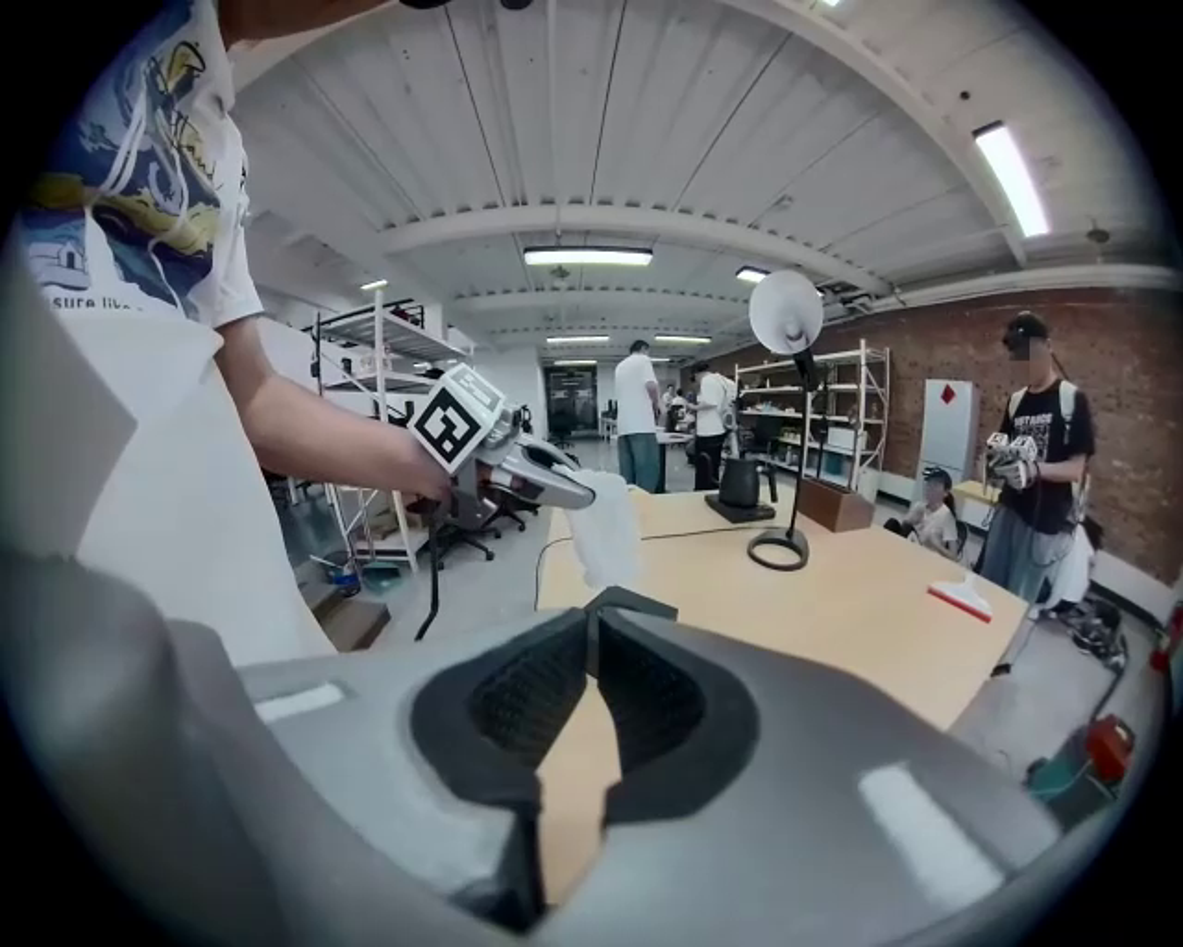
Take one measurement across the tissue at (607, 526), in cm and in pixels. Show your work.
True size ≈ 7.8 cm
Endpoints: (570, 531), (638, 522)
Size in pixels = √((638 − 570)² + (531 − 522)²) = 69 px
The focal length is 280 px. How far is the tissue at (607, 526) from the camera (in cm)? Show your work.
Distance from the camera = focal length × true size / size in pixels = 280 × 7.8 / 69 = 31.7 cm
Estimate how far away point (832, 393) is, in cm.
338.7
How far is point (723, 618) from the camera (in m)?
0.411
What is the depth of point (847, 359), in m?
2.994
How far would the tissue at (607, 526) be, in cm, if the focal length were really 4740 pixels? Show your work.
Distance from the camera = focal length × true size / size in pixels = 4740 × 7.8 / 69 = 535.8 cm
